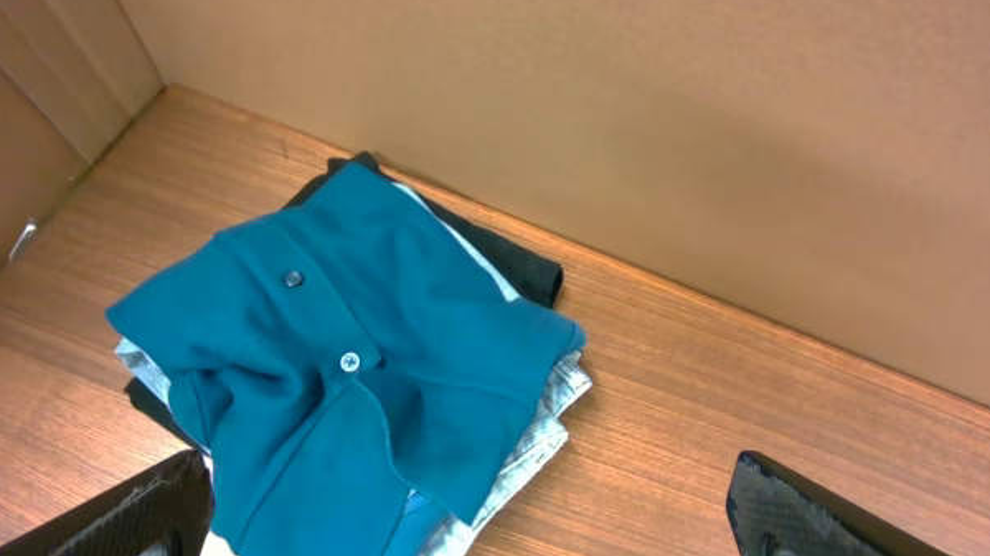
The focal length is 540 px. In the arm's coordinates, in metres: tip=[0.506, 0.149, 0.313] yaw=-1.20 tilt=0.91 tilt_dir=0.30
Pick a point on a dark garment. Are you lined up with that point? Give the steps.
Dark garment: pixel (527, 269)
Going straight down, the gripper lands at: (436, 521)
Gap right in the picture ≈ 0.070 m
Gap up in the picture ≈ 0.196 m
Picture right, in the arm's axes = (cos(yaw), sin(yaw)) = (cos(-1.20), sin(-1.20)) = (0.362, -0.932)
Picture up, in the arm's axes = (-sin(yaw), cos(yaw)) = (0.932, 0.362)
Move = gap right × picture right + gap up × picture up = 0.070 × (0.362, -0.932) + 0.196 × (0.932, 0.362) = (0.208, 0.006) m
New position = tip + move = (0.506, 0.149) + (0.208, 0.006) = (0.714, 0.155) m
Distance to move = √(0.208² + 0.006²) = 0.208 m
Lined up (within 0.02 m)? 0.208 ≥ 0.02, so no
